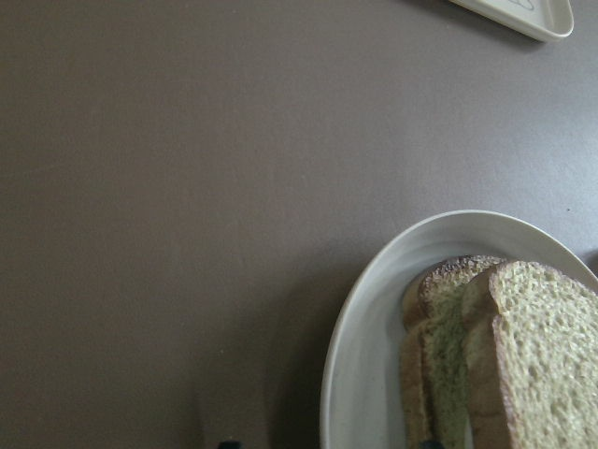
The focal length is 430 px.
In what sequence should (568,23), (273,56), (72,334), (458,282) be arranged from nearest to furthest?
(72,334)
(458,282)
(273,56)
(568,23)

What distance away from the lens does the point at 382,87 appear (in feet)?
0.848

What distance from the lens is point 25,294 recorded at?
0.156m

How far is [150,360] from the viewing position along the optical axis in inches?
6.48

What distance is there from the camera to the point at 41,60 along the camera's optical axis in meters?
0.184

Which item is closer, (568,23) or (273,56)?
(273,56)

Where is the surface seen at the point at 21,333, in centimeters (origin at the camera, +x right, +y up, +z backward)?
(-9.7, -3.7, -15.2)

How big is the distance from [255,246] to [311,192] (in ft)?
0.138

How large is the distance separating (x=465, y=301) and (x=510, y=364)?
0.106ft

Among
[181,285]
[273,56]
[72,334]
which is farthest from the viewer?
[273,56]

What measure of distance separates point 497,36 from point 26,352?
1.147ft

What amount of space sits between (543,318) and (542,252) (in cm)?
6.0

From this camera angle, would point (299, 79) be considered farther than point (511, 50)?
No

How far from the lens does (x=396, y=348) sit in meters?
0.199

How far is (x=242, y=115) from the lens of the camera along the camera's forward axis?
214 millimetres

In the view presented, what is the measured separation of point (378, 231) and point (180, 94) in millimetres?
118

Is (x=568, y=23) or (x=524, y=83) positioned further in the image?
(x=568, y=23)

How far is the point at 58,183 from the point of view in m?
0.171

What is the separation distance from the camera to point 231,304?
0.183m

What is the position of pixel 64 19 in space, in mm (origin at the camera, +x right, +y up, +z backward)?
(-105, 93, -194)

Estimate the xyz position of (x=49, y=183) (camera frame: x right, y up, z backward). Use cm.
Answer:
(-9.8, 1.7, -17.0)

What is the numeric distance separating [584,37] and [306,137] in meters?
0.309

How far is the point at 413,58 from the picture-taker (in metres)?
0.278
